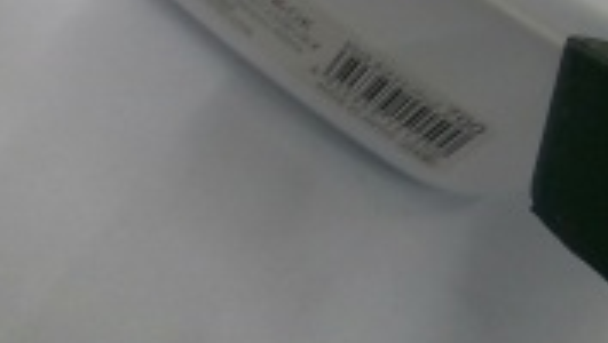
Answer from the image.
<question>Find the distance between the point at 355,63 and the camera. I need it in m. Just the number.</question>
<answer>0.13</answer>
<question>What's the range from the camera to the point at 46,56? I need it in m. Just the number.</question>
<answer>0.14</answer>
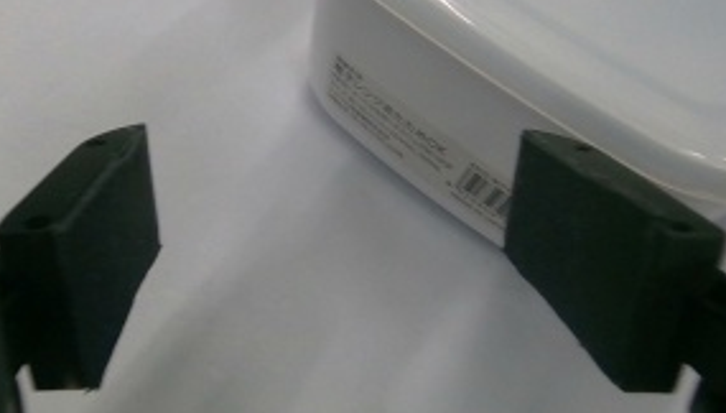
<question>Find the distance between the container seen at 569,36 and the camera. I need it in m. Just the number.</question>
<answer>0.10</answer>
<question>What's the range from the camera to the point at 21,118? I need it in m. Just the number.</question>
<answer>0.14</answer>
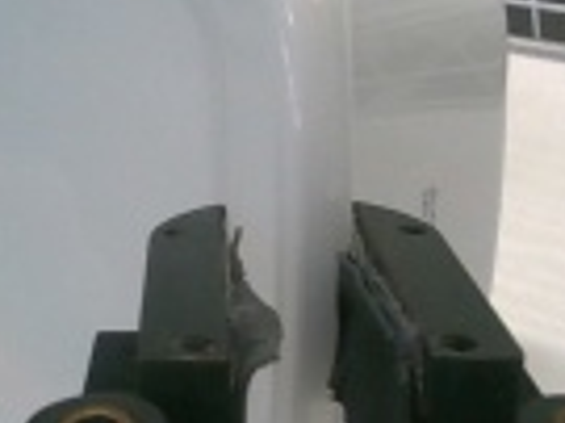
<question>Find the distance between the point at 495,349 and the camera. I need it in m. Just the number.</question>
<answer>0.08</answer>
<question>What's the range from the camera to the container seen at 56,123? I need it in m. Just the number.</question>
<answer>0.15</answer>
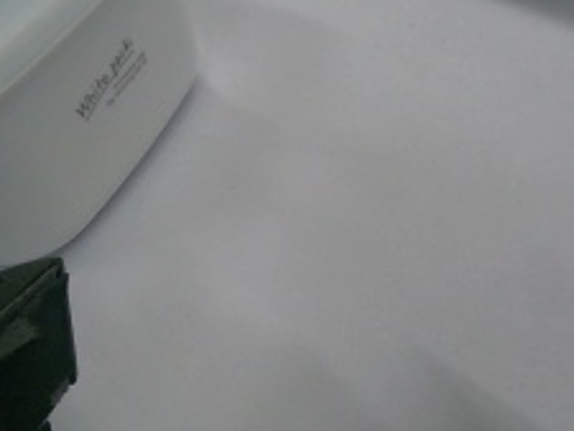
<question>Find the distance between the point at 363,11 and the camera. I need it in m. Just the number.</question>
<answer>0.21</answer>
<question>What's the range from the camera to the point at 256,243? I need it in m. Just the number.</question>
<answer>0.15</answer>
